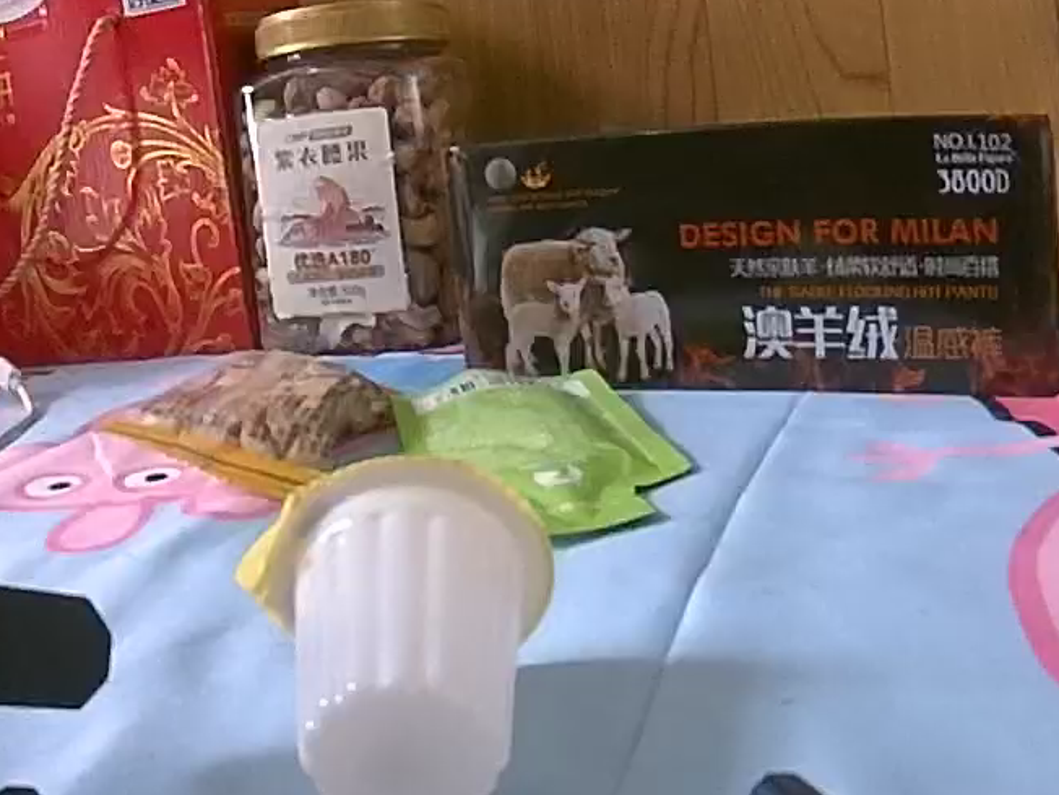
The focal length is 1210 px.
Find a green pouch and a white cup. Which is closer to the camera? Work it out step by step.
Green pouch: pixel (564, 444), depth ≈ 30.1 cm
White cup: pixel (419, 590), depth ≈ 17.0 cm
Compare the depths: 17.0 < 30.1
Answer: white cup
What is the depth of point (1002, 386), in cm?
32.3
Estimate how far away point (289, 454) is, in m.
0.315
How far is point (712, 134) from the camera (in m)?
0.344
